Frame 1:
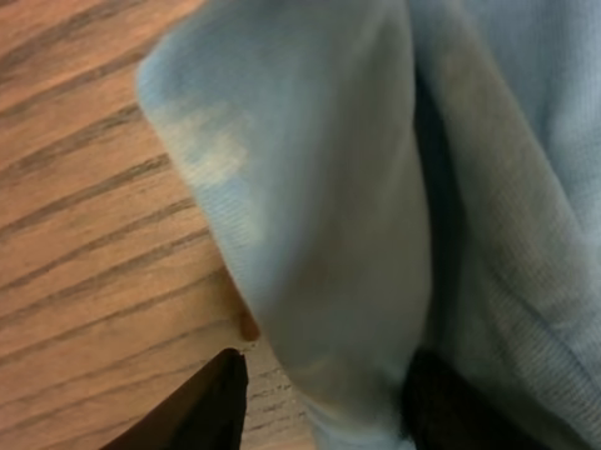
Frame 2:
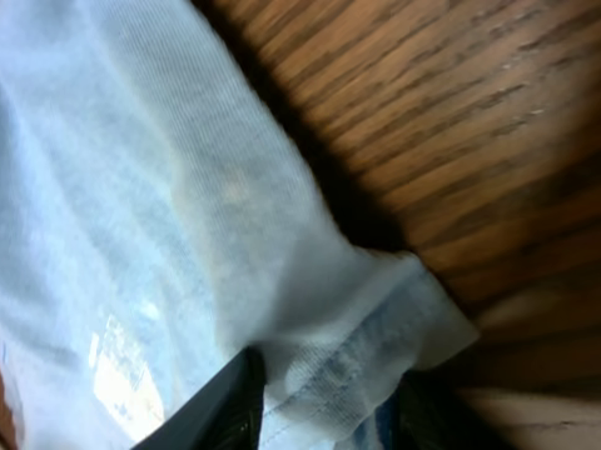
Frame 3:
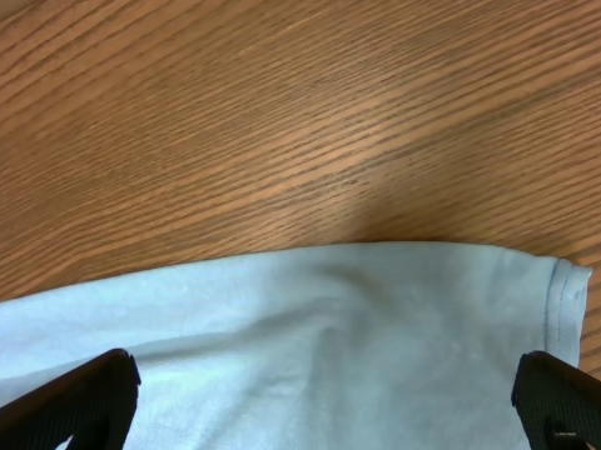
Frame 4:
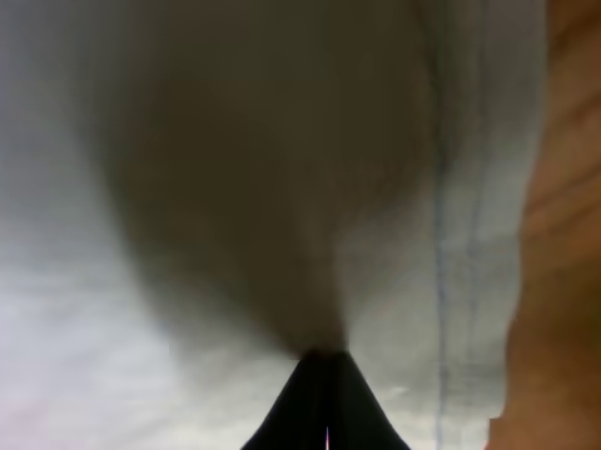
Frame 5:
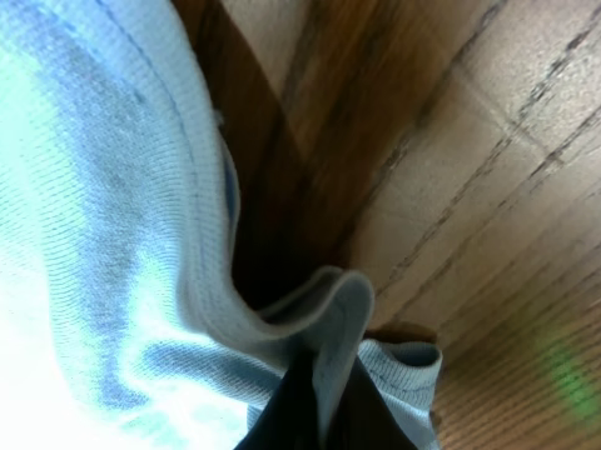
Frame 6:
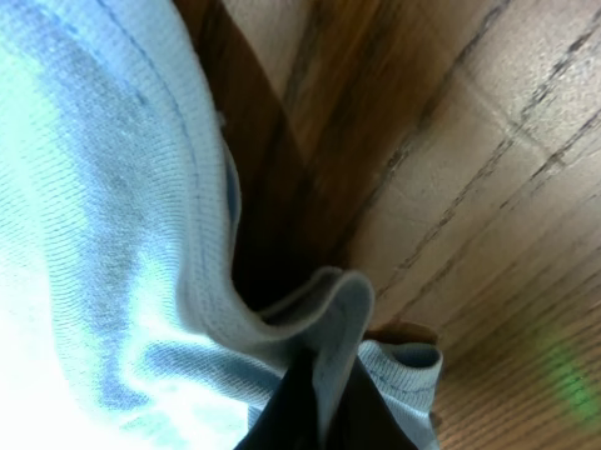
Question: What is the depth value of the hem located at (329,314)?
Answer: 8.0 cm from the camera.

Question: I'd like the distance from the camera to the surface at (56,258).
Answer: 7.9 cm from the camera.

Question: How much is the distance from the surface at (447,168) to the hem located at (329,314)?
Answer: I get 3.6 cm.

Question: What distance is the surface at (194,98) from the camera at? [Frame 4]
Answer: Approximately 6.4 cm.

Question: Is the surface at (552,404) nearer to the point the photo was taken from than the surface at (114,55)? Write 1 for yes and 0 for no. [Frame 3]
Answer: 1

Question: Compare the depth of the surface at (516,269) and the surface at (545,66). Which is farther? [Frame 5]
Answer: The surface at (516,269), it's more distant.

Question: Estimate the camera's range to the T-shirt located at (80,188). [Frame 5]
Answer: 6.8 cm.

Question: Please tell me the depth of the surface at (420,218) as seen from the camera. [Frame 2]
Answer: 7.5 cm from the camera.

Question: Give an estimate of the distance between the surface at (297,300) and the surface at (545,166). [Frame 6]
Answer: They're about 4.9 cm apart.

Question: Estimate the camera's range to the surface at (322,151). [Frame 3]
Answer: 22.3 cm.

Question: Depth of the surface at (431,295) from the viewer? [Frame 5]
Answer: Close to 8.0 cm.

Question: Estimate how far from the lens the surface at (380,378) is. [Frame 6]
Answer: The camera is 9.3 cm from the surface at (380,378).

